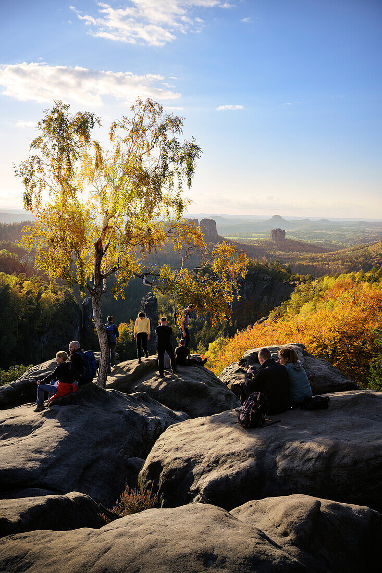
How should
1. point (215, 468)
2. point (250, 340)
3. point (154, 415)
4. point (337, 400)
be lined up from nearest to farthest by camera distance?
point (215, 468)
point (337, 400)
point (154, 415)
point (250, 340)

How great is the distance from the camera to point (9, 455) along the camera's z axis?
7.07 metres

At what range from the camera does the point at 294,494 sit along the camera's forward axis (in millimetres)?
5629

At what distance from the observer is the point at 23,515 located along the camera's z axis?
15.7 feet

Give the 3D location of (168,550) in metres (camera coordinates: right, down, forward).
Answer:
(-0.26, 3.09, 3.80)

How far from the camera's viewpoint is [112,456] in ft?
28.5

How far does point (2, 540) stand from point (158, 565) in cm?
214

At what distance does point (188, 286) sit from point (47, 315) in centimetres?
7123

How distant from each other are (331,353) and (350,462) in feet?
93.0

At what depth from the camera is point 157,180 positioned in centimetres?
1728

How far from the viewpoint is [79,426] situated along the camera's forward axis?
8766mm

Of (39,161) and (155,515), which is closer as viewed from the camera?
(155,515)

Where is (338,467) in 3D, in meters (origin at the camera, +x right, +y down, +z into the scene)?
(2.53, 3.11, 5.57)

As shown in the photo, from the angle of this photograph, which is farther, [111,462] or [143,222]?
[143,222]

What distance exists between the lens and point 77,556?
3809 millimetres

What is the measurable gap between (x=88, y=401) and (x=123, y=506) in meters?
3.88

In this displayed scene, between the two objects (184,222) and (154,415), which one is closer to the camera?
(154,415)

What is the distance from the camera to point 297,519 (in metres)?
4.40

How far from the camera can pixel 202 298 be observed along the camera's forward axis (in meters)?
17.5

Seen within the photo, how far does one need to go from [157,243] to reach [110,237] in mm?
2573

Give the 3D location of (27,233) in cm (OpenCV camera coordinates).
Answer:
(-898, -291, 1789)

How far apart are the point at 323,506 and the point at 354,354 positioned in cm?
2997

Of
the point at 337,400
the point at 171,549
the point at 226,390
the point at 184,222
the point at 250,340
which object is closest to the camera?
the point at 171,549
